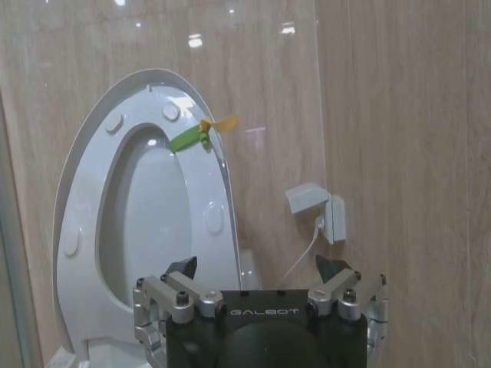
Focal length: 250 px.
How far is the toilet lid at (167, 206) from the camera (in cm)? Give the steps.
Actual size ≈ 38.1 cm
Endpoints: (53, 222), (230, 198)
Apparent size = √((230 - 53)² + (222 - 198)²) = 179 px
Distance = focal length × actual size / apparent size = 250 × 38.1 / 179 = 53.2 cm
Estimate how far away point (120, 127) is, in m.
0.56
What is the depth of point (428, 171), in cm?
36.7
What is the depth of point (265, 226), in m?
0.87
